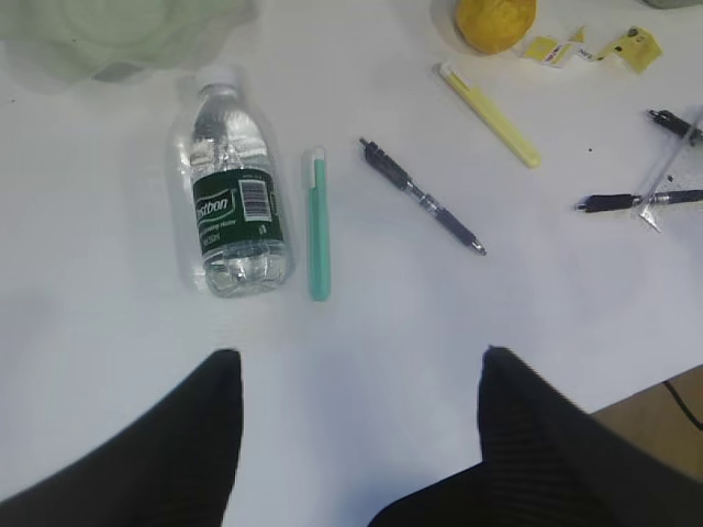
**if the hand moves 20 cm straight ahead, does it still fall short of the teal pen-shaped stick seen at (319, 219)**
yes

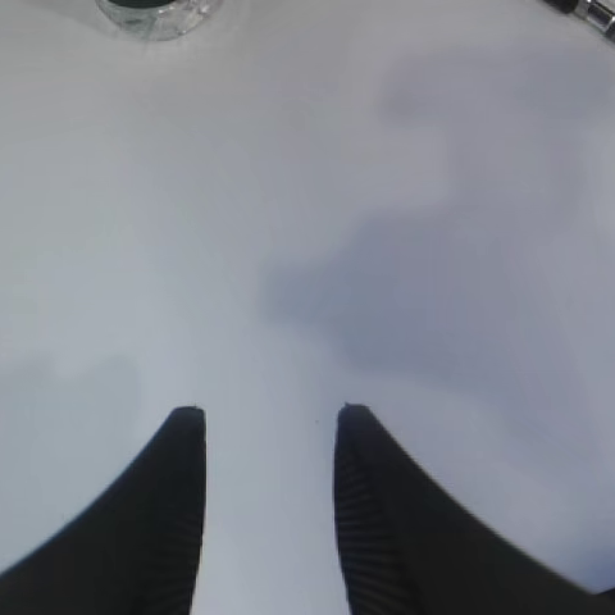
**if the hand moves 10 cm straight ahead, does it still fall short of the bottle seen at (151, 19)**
yes

